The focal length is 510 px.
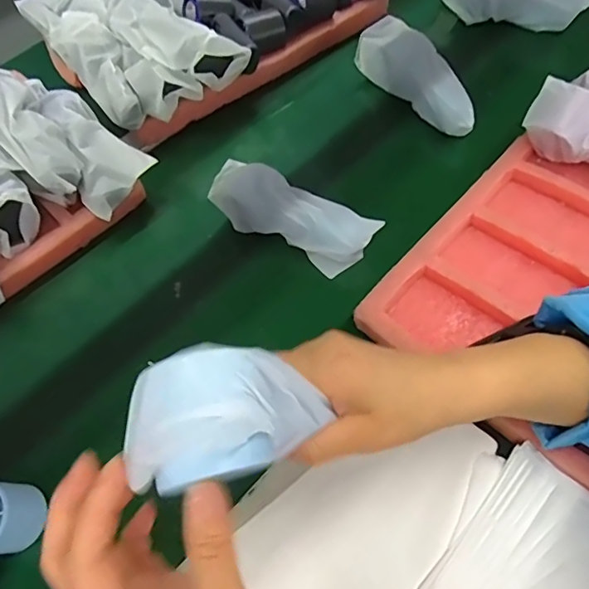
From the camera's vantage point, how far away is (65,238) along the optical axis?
0.568 m

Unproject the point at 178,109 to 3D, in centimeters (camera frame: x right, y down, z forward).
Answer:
(-14.9, -23.9, 65.8)

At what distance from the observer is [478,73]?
79.9 centimetres

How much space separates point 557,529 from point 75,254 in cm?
53.9

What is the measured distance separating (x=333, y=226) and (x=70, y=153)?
0.312 meters

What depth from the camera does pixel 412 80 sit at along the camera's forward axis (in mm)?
625

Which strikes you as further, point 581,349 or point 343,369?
point 581,349

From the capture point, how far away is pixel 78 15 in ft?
2.243

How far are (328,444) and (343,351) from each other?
5.3cm

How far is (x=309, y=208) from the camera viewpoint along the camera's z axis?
52.3 centimetres

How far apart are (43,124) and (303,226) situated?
310mm

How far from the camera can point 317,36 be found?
716 millimetres

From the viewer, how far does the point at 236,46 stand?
627 millimetres

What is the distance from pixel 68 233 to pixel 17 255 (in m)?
0.057

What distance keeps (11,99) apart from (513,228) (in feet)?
1.800

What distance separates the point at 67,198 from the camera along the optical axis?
590mm

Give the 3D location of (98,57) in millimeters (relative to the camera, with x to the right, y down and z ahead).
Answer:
(-250, -301, 648)

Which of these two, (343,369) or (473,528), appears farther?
(473,528)

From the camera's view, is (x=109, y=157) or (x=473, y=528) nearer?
(x=473, y=528)

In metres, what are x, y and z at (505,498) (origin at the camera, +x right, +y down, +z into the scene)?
(0.158, 0.153, 0.381)

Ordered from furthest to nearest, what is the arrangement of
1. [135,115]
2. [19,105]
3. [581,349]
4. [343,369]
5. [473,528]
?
[135,115]
[19,105]
[473,528]
[581,349]
[343,369]

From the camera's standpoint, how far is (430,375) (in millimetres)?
295

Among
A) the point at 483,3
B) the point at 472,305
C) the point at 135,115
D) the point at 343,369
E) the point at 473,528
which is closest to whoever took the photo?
the point at 343,369
